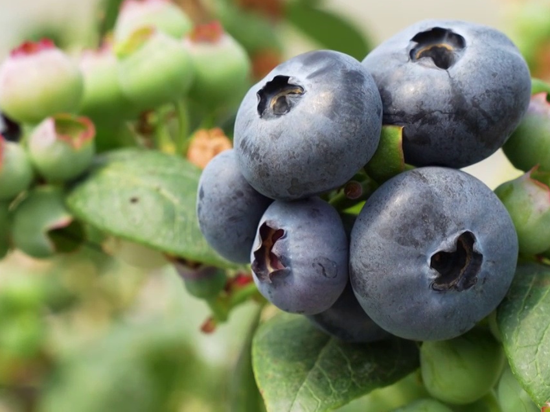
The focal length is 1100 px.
**Question:** The blueberry at (x=432, y=254) vs the green leaf at (x=144, y=203), which is nearer the lens?
[A] the green leaf
[B] the blueberry
**Answer:** B

**Question:** How far is the green leaf at (x=144, y=203) away from the blueberry cluster at (x=15, y=136)?
[A] 9 millimetres
[B] 2 millimetres
[C] 4 millimetres
[D] 20 millimetres
**Answer:** D

**Question:** Need depth of the blueberry cluster at (x=15, y=136) from the camera.
[A] 68 millimetres
[B] 136 millimetres
**Answer:** B

**Question:** What's the z-distance of the unripe green berry at (x=547, y=138) from the camera?
[A] 176 millimetres
[B] 268 millimetres
[C] 116 millimetres
**Answer:** C

**Question:** Which has the larger distance to the camera, point (x=363, y=109) or point (x=6, y=222)?
[A] point (x=363, y=109)
[B] point (x=6, y=222)
**Answer:** B

**Question:** Point (x=426, y=42) — depth?
[A] 111 millimetres
[B] 53 millimetres
**Answer:** A

**Question:** For this image, determine the depth of point (x=403, y=160).
[A] 108 millimetres
[B] 178 millimetres
[C] 66 millimetres
**Answer:** A

